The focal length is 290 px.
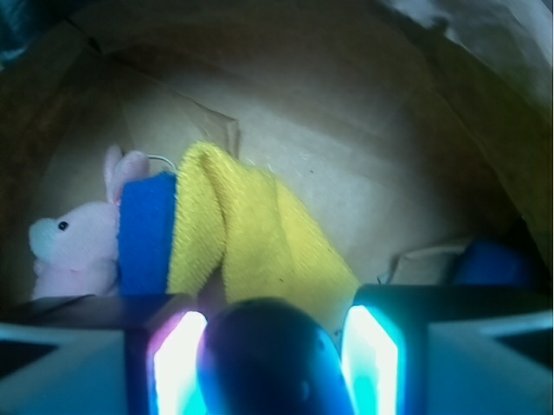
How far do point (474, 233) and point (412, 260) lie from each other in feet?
0.109

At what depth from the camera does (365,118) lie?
141mm

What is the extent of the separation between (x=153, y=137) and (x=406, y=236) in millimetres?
141

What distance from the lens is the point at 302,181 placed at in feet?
0.482

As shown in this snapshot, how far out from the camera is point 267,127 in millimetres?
147

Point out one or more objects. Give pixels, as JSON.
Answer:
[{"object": "plastic pickle", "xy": [272, 354]}]

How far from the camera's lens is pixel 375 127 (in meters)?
0.141

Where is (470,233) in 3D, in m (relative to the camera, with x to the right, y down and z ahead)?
(0.103, 0.011, 0.136)

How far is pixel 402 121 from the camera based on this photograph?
5.40 inches

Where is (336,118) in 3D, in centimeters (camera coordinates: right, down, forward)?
(3.7, -4.7, 14.3)

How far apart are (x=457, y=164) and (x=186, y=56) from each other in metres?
0.147

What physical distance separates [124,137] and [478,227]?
18.8 cm

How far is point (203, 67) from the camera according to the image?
5.80 inches

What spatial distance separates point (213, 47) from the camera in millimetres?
143

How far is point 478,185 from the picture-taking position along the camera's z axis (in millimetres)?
132
